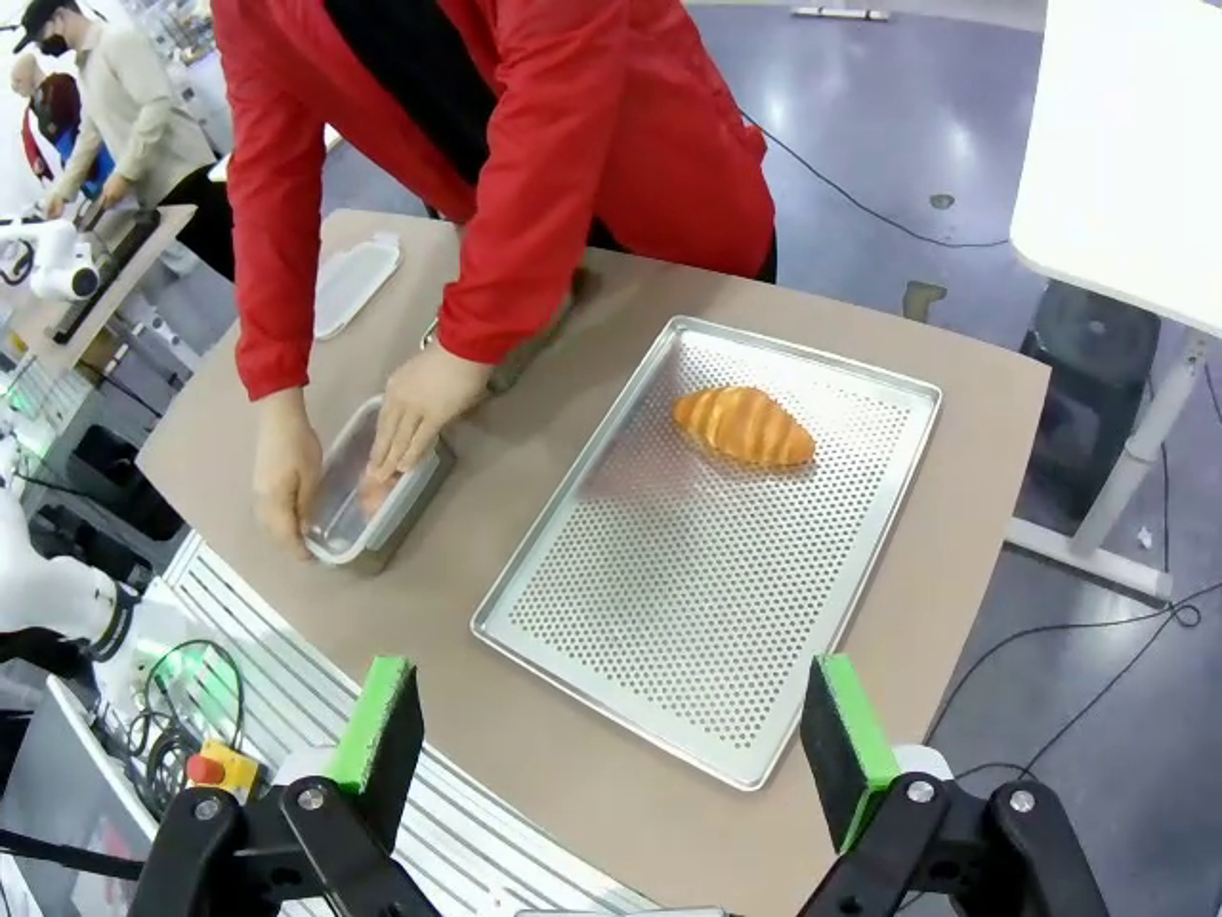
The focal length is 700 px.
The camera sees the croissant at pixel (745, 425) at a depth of 61.8 cm.
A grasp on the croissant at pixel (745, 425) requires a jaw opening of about 7.4 cm.
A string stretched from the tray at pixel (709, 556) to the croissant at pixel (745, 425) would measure 12.3 cm.
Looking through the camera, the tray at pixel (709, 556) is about 61.2 cm away.
